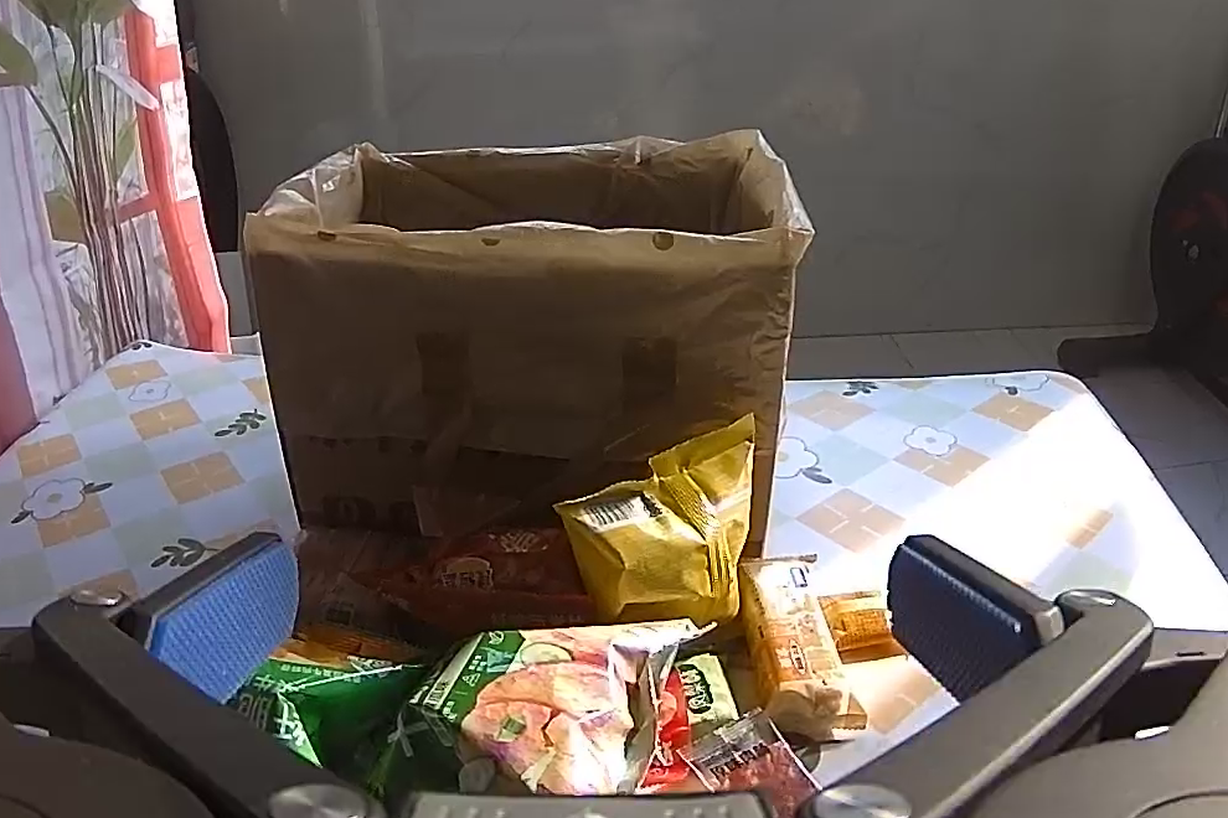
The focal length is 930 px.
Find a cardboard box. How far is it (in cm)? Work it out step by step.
Pixel: (527, 353)
Opposite edges: (262, 332), (789, 334)
Span in the image = √((789 − 262)² + (334 − 332)²) = 527 px
Real span ≈ 29.2 cm
Distance = focal length × real span / span in the image = 930 × 29.2 / 527 = 51.5 cm
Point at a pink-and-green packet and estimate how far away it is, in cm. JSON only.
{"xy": [558, 707], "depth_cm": 33.6}
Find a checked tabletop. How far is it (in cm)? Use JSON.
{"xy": [955, 465], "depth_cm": 65.0}
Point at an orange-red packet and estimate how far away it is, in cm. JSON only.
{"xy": [471, 576], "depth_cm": 45.5}
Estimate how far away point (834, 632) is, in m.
0.490
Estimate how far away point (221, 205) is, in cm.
162.1
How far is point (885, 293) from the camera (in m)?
1.894
